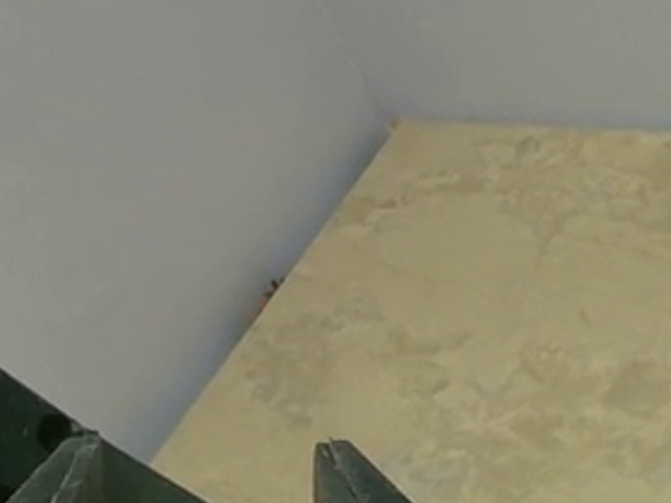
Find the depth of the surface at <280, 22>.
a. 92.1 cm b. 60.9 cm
a.
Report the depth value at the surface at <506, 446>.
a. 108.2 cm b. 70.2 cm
b.
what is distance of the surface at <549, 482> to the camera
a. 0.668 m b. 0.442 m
a.
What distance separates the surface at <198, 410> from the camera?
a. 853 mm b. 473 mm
a.
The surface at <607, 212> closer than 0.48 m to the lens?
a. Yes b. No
b.
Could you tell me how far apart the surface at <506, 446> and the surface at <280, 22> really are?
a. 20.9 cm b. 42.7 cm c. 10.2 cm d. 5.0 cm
b.
